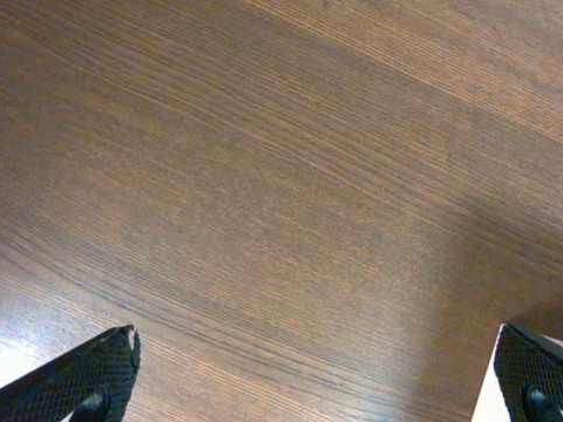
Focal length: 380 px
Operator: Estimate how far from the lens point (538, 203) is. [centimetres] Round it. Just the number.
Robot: 29
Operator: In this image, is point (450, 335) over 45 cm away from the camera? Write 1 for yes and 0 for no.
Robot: 0
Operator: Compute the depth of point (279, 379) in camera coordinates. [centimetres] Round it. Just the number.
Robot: 31
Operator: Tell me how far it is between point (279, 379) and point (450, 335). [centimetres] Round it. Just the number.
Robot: 14
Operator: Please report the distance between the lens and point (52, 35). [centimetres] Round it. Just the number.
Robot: 33
